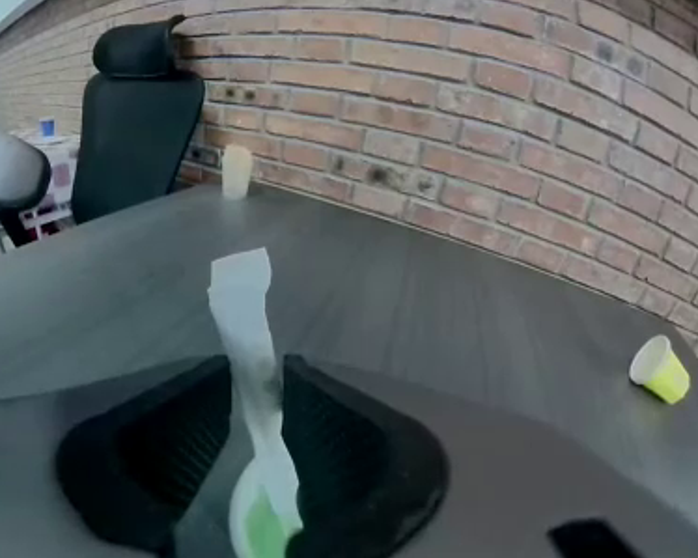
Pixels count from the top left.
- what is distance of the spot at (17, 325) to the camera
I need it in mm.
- 152 millimetres
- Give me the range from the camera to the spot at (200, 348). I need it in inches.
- 9.1 inches
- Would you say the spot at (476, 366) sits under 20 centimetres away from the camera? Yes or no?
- no
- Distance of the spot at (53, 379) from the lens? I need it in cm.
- 14.5 centimetres
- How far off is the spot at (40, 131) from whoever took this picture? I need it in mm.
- 638 millimetres
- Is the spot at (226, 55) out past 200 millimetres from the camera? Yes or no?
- yes
